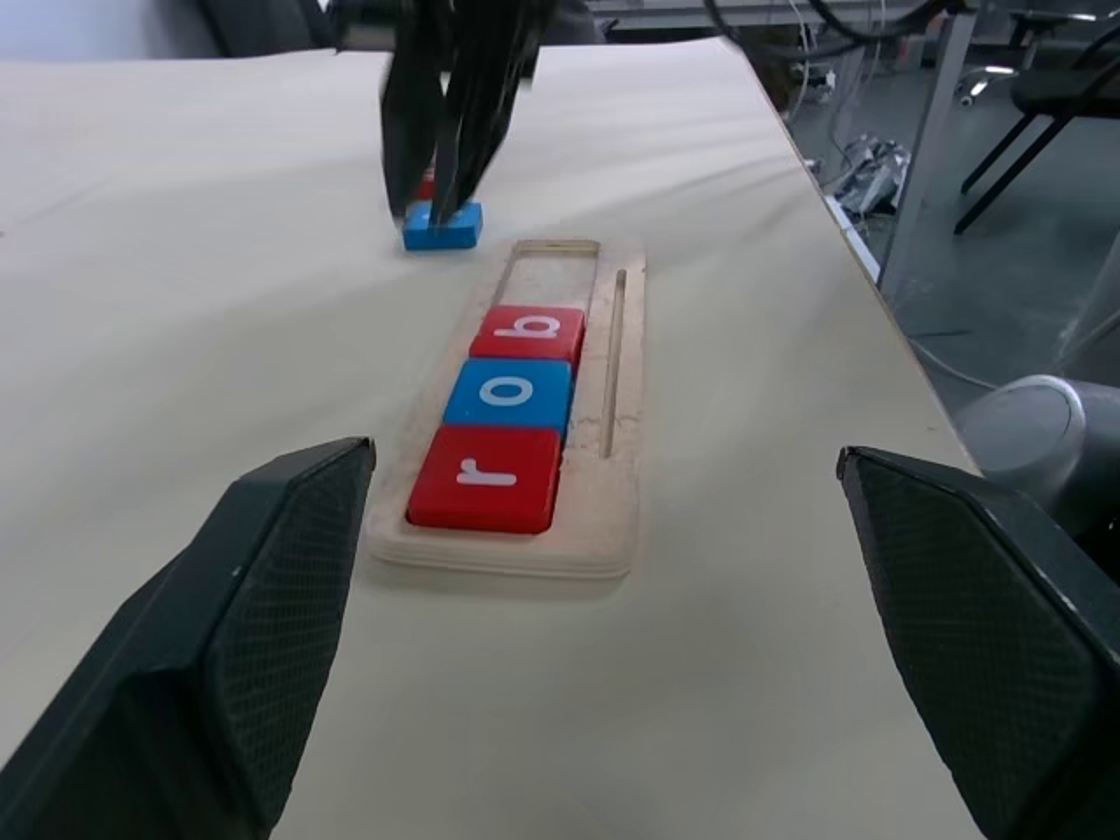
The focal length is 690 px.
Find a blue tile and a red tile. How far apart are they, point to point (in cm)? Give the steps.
Blue tile: pixel (499, 392), depth ~ 17.1 cm
Red tile: pixel (487, 476), depth ~ 14.6 cm
Offset across the image ~ 1.9 cm
Depth offset = 17.1 - 14.6 = 2.5 cm
Distance = sqrt(offset across the image**2 + depth offset**2) = sqrt(1.9**2 + 2.5**2) = 3.1 cm
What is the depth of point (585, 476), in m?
0.152
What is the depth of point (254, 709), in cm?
6.2
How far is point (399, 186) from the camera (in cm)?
24.5
